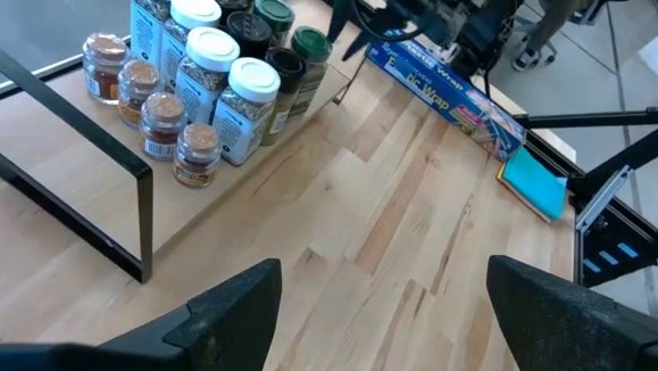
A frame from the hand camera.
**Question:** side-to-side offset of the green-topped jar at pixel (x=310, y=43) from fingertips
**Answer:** Left by 5.0cm.

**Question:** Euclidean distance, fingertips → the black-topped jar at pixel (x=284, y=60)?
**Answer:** About 31.1cm.

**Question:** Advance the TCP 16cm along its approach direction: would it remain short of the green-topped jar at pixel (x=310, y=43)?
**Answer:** Yep.

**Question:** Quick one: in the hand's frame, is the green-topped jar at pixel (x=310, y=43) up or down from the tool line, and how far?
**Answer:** Up by 8.6cm.

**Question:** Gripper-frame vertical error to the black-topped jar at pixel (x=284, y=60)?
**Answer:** Up by 6.8cm.

